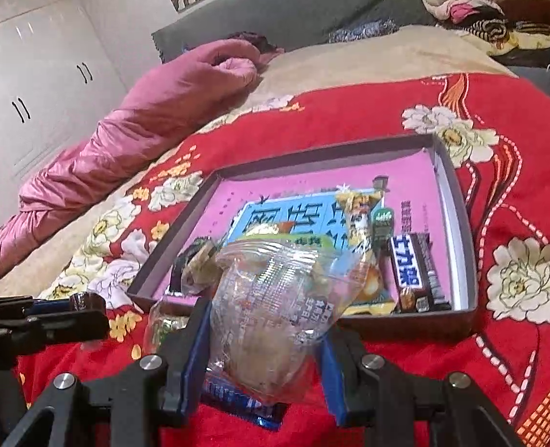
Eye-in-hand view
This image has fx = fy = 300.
- From the camera's point of view, how much farther is point [190, 43] than point [243, 167]?
- Roughly 63.5 inches farther from the camera.
- Distance from point [75, 279] to point [462, 82]?
- 30.7 inches
- Determine the distance from point [117, 204] to point [149, 25].
- About 100.0 inches.
- depth of point [75, 279]
- The depth is 15.5 inches.
- How far does point [207, 60] sit from point [190, 43]?
- Close to 48.7 inches.
- farther from camera: point [462, 82] than point [149, 25]? Return a boolean.
- false
- Say how much deeper point [207, 60] sits than point [117, 204].
- By about 24.2 inches.
